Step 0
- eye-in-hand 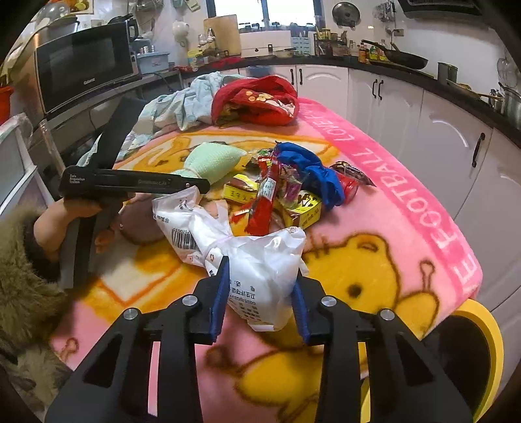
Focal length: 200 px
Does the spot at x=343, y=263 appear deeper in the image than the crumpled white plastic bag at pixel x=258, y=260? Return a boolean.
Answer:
true
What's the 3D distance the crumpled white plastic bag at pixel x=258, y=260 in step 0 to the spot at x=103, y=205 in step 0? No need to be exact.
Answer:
about 160 mm
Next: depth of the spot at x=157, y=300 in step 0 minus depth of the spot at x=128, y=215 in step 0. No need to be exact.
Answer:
about -97 mm
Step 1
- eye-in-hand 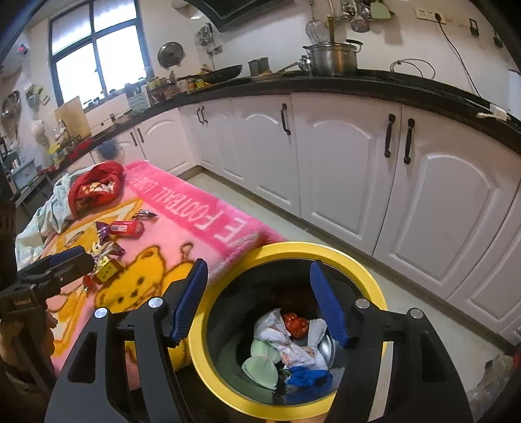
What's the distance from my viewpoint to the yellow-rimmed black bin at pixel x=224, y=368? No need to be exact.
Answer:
about 255 mm
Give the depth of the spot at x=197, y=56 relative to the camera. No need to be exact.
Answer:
about 1672 mm
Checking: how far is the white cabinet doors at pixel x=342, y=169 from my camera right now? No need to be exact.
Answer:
about 631 mm
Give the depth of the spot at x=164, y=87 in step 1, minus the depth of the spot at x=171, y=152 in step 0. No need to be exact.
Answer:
1217 mm
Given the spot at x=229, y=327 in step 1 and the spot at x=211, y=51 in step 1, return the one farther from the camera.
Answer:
the spot at x=211, y=51 in step 1
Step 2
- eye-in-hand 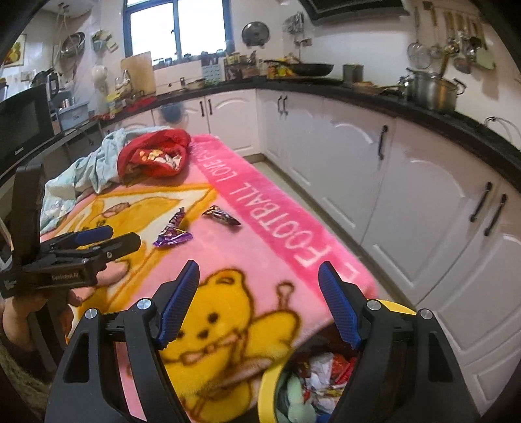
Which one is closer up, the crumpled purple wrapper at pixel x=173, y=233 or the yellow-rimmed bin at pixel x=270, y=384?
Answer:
the yellow-rimmed bin
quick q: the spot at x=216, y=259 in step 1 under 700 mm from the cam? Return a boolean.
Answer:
true
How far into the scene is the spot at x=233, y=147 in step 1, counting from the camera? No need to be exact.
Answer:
about 1131 mm
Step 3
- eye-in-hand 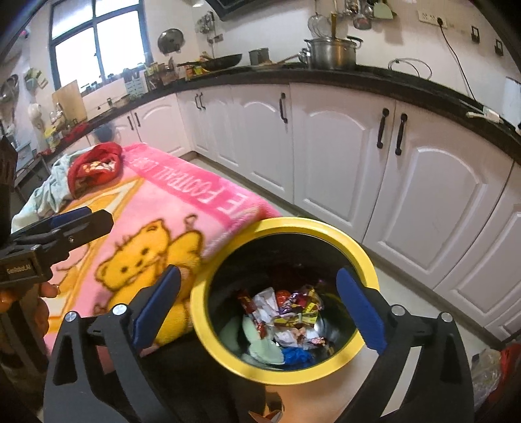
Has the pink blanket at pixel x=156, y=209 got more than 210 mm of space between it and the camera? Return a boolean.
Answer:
true
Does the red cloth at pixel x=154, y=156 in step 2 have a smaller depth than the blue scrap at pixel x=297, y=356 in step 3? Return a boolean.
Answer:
false
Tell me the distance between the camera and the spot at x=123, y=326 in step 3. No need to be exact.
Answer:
about 56 mm
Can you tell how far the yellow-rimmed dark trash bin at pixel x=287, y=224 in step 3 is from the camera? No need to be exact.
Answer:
about 351 mm
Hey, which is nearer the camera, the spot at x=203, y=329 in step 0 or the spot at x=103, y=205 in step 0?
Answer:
the spot at x=203, y=329 in step 0
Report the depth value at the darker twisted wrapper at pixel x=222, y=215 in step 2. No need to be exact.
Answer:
about 327 mm
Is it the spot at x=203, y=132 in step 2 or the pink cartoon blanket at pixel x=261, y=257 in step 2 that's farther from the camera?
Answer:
the spot at x=203, y=132 in step 2
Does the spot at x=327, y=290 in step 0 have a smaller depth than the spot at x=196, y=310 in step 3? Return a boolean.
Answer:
true
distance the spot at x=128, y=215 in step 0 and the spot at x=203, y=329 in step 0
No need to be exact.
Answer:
about 262 mm
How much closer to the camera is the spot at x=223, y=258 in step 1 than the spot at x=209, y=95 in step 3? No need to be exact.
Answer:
771 mm
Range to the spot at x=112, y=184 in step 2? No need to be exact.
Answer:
about 503 mm
